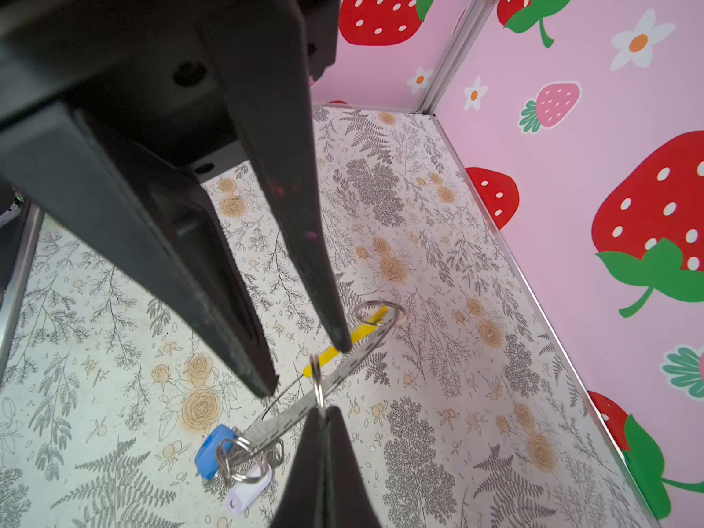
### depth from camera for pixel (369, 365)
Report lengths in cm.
From the lens, pixel (369, 365) is about 39.2cm away.

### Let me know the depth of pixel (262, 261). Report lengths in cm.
The camera sees pixel (262, 261) at a depth of 41.1cm.

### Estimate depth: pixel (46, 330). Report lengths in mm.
The depth of pixel (46, 330) is 290mm.

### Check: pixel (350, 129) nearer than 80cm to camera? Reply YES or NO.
YES

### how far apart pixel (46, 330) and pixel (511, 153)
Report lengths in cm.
Pixel (511, 153) lies at a distance from pixel (46, 330) of about 75.0cm.

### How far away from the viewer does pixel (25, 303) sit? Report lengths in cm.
Pixel (25, 303) is at a depth of 29.4cm.

